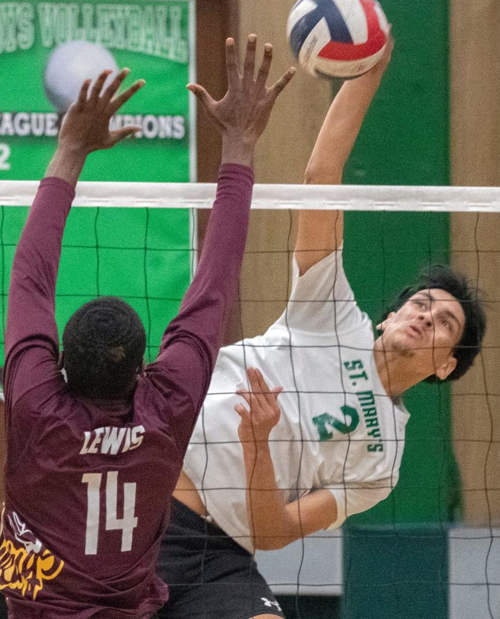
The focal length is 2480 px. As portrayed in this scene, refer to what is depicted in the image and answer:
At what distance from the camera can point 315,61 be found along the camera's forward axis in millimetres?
7916

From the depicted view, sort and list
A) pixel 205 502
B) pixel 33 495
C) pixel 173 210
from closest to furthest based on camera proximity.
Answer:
pixel 33 495 < pixel 205 502 < pixel 173 210

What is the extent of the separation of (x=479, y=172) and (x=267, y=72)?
25.0 ft

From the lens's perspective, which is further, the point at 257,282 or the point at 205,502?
the point at 257,282

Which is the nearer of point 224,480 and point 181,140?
point 224,480

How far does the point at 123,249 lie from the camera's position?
42.6 ft

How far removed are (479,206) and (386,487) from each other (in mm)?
1223

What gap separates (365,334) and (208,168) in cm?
477

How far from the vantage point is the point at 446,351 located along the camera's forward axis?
876 centimetres

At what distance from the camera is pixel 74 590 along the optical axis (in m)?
5.58

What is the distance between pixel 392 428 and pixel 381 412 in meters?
0.12

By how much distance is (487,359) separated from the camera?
13662 mm

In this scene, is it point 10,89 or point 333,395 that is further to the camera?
point 10,89

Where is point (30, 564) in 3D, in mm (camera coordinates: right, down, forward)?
(-498, 579, 5624)

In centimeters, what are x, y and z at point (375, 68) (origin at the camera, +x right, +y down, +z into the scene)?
(43, -83, 854)

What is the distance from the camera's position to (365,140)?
13.5 metres

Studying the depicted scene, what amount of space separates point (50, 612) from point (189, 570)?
2924 mm

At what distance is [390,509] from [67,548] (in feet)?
25.7

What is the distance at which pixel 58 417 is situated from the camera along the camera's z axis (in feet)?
18.1

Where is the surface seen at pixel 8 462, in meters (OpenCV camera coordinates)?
(-0.55, 0.35, 5.68)

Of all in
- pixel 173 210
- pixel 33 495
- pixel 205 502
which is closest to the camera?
pixel 33 495

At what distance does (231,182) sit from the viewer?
620 cm

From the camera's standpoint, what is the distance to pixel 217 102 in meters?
6.41
